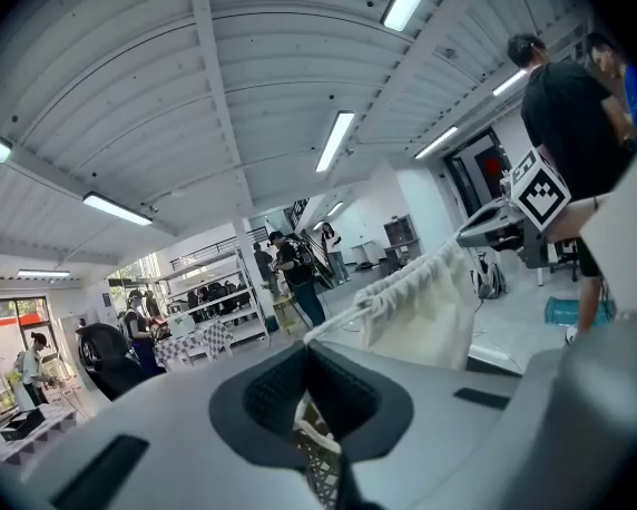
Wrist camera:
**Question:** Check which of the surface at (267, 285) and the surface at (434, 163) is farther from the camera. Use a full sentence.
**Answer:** Comparing the surface at (434, 163) and the surface at (267, 285), the more distant object is the surface at (434, 163).

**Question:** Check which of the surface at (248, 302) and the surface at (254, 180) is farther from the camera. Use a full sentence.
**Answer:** Comparing the surface at (254, 180) and the surface at (248, 302), the more distant object is the surface at (248, 302).

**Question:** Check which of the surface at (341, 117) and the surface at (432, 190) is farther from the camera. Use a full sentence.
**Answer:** Comparing the surface at (432, 190) and the surface at (341, 117), the more distant object is the surface at (432, 190).

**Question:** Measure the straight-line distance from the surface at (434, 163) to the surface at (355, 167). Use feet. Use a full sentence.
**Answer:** The distance separating the surface at (434, 163) and the surface at (355, 167) is roughly 8.8ft.

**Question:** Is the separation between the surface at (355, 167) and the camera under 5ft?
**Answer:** no

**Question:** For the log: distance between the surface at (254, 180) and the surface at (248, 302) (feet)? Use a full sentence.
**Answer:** The distance of the surface at (254, 180) from the surface at (248, 302) is about 8.5ft.

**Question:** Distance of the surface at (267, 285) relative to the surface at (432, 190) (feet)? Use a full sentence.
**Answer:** The distance separating the surface at (432, 190) and the surface at (267, 285) is roughly 15.4ft.

